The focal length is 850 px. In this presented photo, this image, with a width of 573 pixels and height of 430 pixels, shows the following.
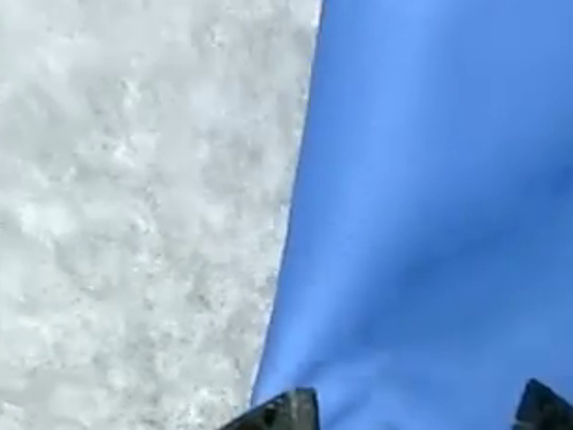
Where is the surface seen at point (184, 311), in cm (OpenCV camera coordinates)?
(-1.8, 1.7, 15.2)

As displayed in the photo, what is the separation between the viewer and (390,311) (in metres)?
0.136

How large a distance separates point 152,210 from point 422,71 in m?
0.055

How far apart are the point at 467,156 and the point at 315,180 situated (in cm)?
2.5

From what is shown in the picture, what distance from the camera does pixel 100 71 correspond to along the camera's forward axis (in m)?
0.156

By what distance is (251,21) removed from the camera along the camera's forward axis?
155 millimetres

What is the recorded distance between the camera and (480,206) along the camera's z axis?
5.25 inches

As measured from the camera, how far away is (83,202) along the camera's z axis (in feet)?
0.515

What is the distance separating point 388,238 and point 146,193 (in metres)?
0.046

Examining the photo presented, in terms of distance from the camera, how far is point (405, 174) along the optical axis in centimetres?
13.4

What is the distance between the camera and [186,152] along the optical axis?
0.155 metres

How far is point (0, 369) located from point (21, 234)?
2.4 cm

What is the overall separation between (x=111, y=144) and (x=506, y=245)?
72 mm

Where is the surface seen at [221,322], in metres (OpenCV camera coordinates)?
(-0.012, 0.019, 0.152)

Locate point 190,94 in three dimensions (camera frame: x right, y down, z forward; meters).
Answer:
(-0.017, -0.021, 0.155)

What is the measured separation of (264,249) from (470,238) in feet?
0.125

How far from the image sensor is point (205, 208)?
15.4cm

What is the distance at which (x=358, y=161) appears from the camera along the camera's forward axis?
0.443 feet
